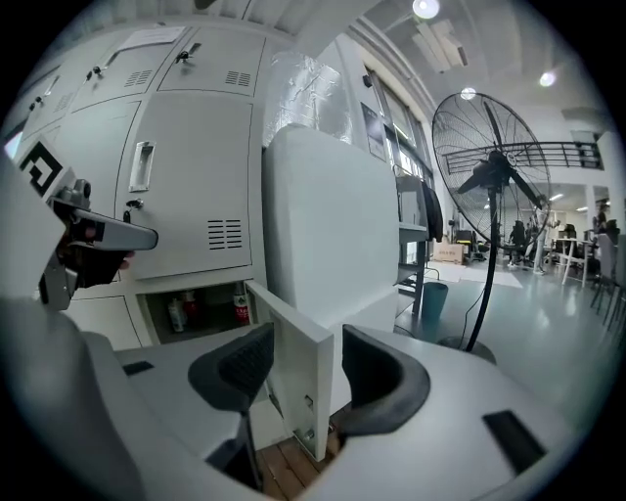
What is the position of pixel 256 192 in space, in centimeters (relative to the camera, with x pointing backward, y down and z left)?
(-30.7, -13.5, 12.0)

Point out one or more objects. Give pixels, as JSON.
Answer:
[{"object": "small white metal locker door", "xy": [319, 391]}]

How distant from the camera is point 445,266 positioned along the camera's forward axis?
2.40 m

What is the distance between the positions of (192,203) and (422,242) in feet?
4.71

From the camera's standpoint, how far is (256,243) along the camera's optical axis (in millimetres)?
316

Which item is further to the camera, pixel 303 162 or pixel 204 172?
pixel 303 162

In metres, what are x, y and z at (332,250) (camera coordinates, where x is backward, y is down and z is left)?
(-0.366, -0.003, -0.055)

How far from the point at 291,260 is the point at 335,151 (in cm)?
31.1

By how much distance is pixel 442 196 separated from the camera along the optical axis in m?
3.25

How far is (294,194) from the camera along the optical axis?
298mm

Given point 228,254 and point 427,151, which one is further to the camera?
point 427,151

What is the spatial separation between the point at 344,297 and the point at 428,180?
4740 millimetres

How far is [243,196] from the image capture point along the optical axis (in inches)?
11.46

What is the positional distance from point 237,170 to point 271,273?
25.4cm

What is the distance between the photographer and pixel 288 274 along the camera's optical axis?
1.049 ft

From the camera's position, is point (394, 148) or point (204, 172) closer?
point (204, 172)

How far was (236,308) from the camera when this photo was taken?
434 millimetres

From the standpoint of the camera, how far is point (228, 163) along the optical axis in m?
0.26
